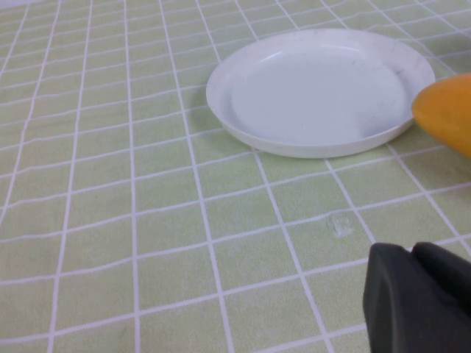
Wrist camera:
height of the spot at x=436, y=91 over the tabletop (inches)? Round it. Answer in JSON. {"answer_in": 2}
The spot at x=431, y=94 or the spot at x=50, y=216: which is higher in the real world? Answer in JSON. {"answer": "spot at x=431, y=94"}
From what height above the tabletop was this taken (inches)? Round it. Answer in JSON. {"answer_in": 9}
